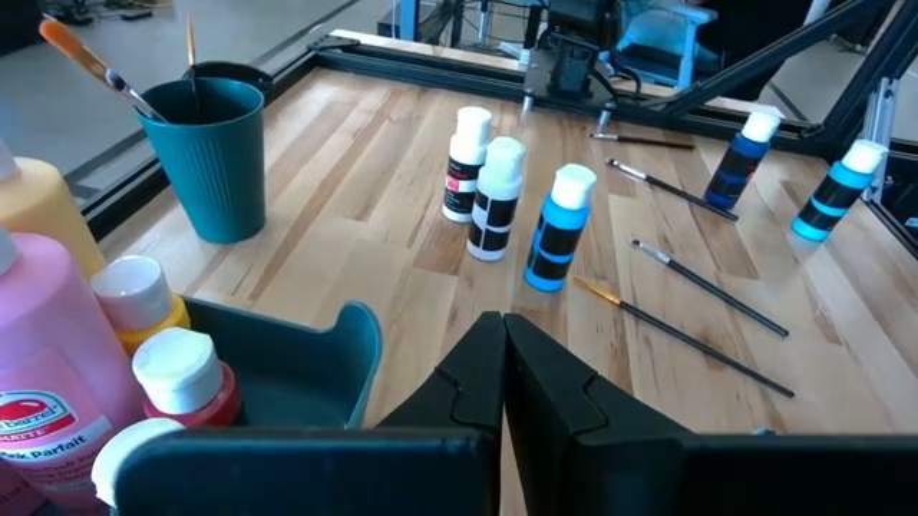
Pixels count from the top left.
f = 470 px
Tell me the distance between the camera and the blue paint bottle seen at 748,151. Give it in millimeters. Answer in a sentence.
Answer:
In this image, the depth of the blue paint bottle seen at 748,151 is roughly 459 mm.
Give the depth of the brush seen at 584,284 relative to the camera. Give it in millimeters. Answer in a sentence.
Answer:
The brush seen at 584,284 appears at a camera distance of 381 mm.
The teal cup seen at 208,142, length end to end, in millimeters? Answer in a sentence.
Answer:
The overall length of the teal cup seen at 208,142 works out to 121 mm.
